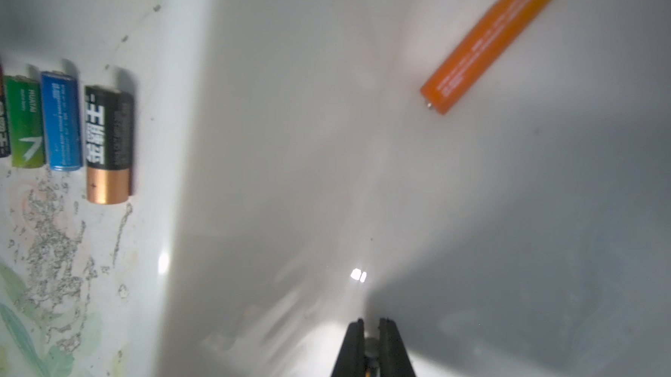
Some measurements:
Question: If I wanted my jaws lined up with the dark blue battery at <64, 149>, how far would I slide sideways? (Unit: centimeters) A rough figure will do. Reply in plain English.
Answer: The horizontal offset in the image from the tool tip to the dark blue battery at <64, 149> is 16 cm to the left.

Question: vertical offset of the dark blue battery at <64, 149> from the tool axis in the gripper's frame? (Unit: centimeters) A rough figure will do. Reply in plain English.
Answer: The gripper's vertical error to the dark blue battery at <64, 149>, expressed in its own frame, is 4 cm up.

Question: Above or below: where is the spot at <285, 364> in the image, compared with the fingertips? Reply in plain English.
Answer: In the image, the spot at <285, 364> is below the fingertips.

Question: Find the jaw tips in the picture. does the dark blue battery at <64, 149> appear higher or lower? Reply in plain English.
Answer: In the picture, the dark blue battery at <64, 149> appears higher than the jaw tips.

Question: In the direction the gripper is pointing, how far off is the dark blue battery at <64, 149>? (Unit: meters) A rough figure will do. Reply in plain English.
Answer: Moving straight along its axis, the tool tip reaches the level of the dark blue battery at <64, 149> after 0.06 m.

